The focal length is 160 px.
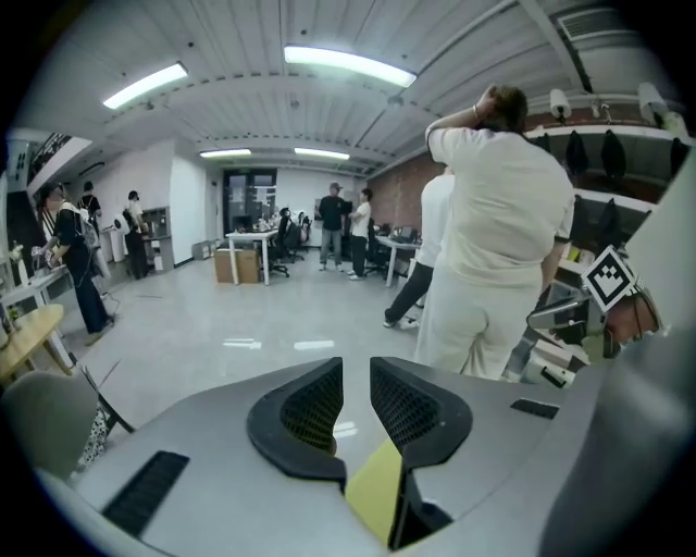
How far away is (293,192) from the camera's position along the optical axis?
4.41 m

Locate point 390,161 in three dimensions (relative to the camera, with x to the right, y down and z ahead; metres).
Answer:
(0.985, -2.955, 3.621)

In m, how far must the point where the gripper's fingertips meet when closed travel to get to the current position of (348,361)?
1.23

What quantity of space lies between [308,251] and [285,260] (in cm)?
121.7

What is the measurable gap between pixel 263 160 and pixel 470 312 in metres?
5.59

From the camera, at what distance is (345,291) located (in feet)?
7.94

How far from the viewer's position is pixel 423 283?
1.33 m

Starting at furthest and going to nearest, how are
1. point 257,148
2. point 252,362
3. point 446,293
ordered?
point 257,148, point 252,362, point 446,293

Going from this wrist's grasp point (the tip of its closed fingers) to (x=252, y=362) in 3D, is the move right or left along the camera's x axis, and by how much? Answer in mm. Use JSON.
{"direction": "left", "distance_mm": 738}

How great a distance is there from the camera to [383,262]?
345.2 centimetres

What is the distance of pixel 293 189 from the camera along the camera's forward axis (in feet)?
14.39

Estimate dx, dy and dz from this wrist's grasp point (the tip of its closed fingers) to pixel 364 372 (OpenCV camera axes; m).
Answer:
(0.084, 0.634, 0.981)

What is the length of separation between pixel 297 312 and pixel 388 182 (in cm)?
378.7

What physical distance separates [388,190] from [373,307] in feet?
10.41

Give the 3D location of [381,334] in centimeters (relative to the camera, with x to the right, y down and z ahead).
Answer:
(28.2, 55.5, 154.1)

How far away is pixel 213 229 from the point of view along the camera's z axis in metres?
3.97

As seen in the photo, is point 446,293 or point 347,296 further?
point 347,296

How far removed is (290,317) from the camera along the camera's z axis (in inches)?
64.86

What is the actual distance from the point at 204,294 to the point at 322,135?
12.029 feet

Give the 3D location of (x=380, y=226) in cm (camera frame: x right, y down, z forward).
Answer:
(71.3, -129.9, 406.6)

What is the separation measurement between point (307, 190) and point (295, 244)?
2.77 m

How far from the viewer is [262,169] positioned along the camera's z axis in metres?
4.07

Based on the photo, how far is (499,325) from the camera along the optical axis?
0.39 m

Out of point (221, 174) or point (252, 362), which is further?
point (221, 174)

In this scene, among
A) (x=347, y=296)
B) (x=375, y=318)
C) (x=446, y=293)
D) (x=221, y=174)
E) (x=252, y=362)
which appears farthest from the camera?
(x=221, y=174)

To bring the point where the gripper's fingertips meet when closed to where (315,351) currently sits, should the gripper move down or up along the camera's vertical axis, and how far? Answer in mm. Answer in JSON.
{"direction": "down", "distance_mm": 544}
